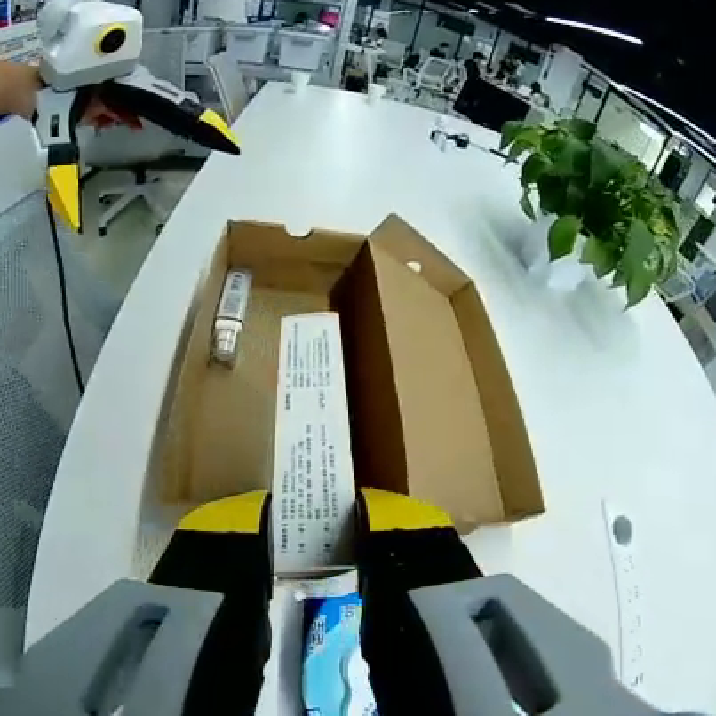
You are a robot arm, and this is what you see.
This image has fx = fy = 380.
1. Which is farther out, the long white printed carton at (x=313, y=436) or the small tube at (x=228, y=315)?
small tube
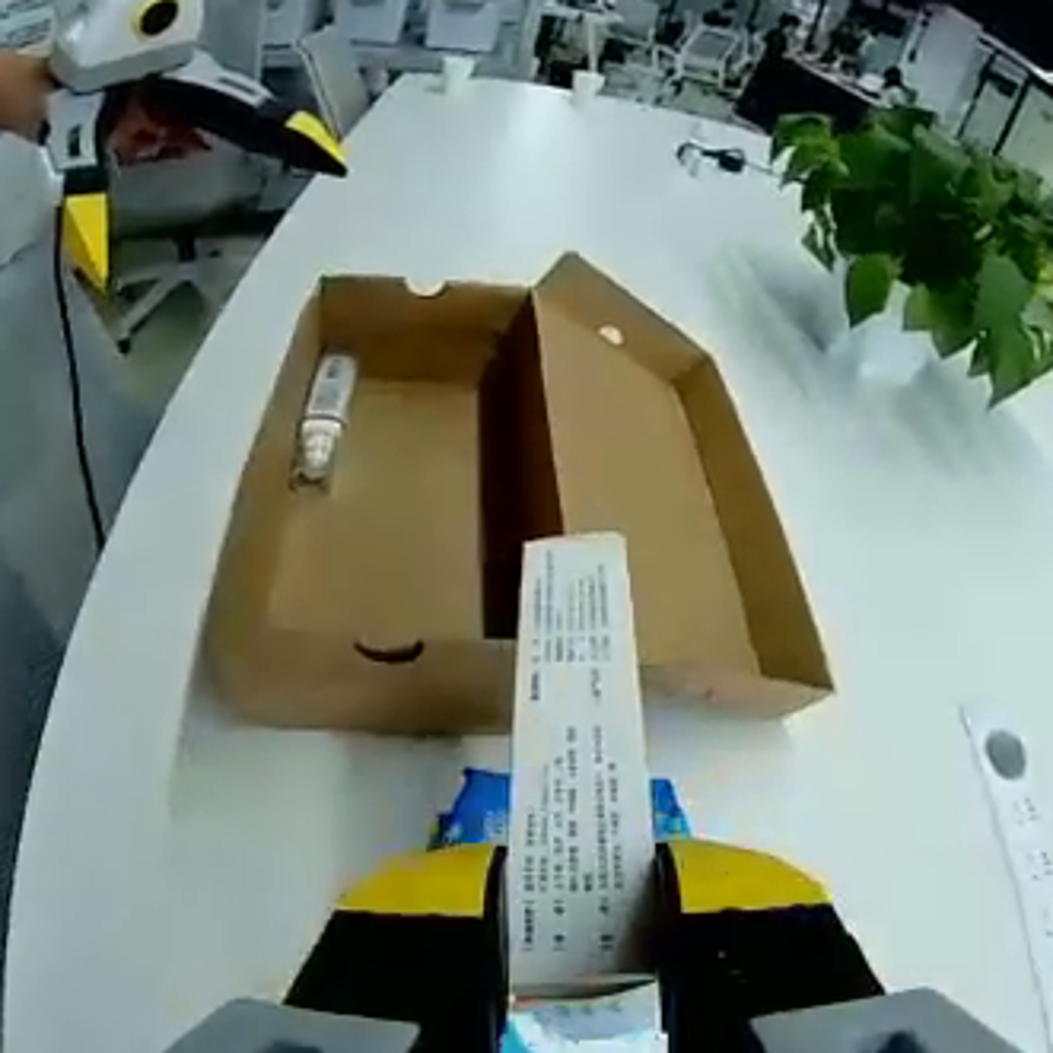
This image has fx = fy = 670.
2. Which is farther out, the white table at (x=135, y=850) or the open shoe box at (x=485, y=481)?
open shoe box
